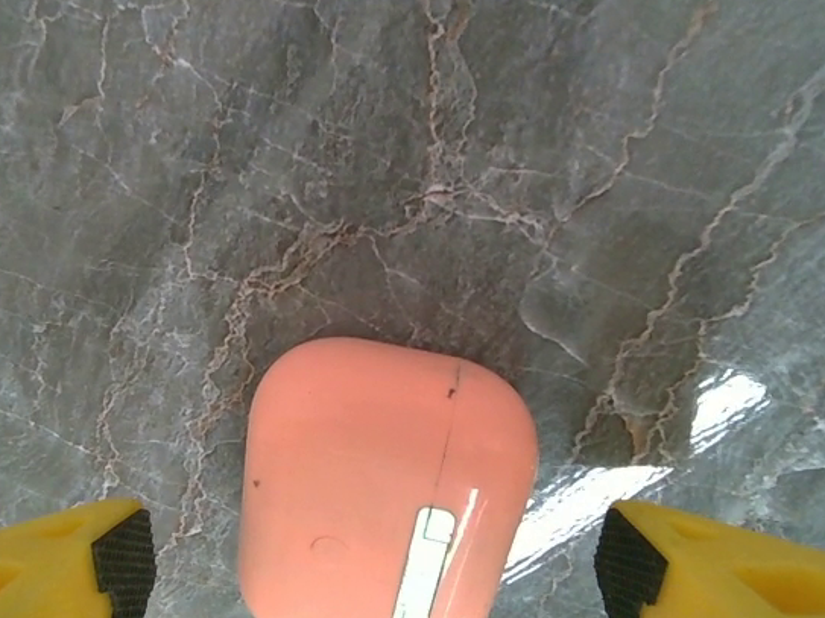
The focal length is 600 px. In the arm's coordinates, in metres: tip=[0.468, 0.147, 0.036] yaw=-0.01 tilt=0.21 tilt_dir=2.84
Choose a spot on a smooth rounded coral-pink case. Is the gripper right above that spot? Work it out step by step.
Smooth rounded coral-pink case: pixel (391, 459)
Going straight down, the gripper lands at: (374, 526)
Offset right in the picture ≈ 0.003 m
Offset up in the picture ≈ 0.015 m
Picture right, in the arm's axes = (cos(yaw), sin(yaw)) = (cos(-0.01), sin(-0.01)) = (1.000, -0.010)
Picture up, in the arm's axes = (-sin(yaw), cos(yaw)) = (0.010, 1.000)
Move = offset right × picture right + offset up × picture up = 0.003 × (1.000, -0.010) + 0.015 × (0.010, 1.000) = (0.003, 0.015) m
Target = tip + move = (0.468, 0.147) + (0.003, 0.015) = (0.471, 0.162) m
Length of the move = √(0.003² + 0.015²) = 0.015 m
Lined up (within 0.02 m)? 0.015 < 0.02, so yes
